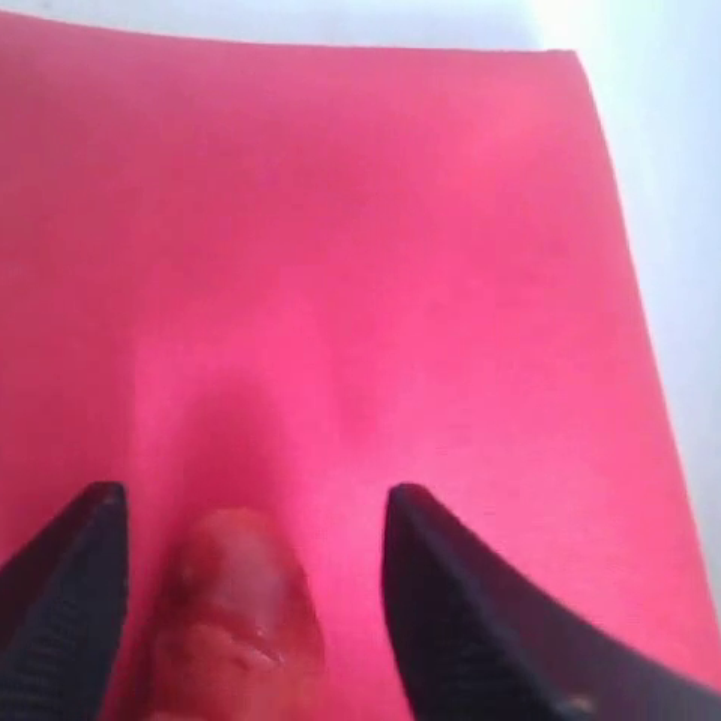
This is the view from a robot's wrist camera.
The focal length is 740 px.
How far left or right should I steer the arm to line up with the red cloth located at (290,281)? Answer in a sentence. Measured left/right from the fingertips, the red cloth located at (290,281) sits 0.007 metres to the right.
How far to go forward till I'm level with the red cloth located at (290,281)? Answer in a sentence. In the gripper's forward direction, the gap from the tips to the red cloth located at (290,281) measures 0.042 metres.
Determine the vertical component, in the gripper camera image, of the red cloth located at (290,281)'s offset from the gripper's pointing line. Answer in a sentence. In the end effector frame, the vertical misalignment between the approach axis and the red cloth located at (290,281) is 0.031 metres up.
